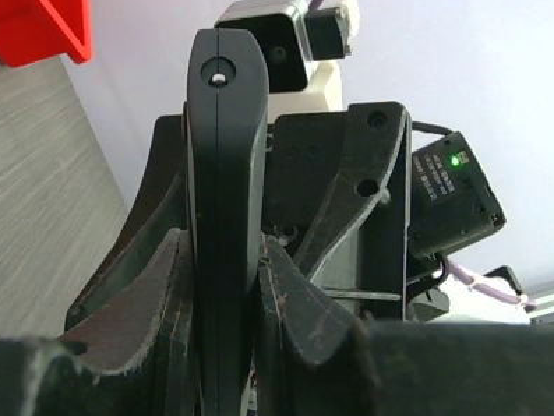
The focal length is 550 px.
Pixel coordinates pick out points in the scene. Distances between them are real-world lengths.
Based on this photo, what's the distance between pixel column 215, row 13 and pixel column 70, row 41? I get 26.1 centimetres.
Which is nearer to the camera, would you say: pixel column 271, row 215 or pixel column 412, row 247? The closer one is pixel column 271, row 215.
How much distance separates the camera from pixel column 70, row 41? About 45.6 centimetres.
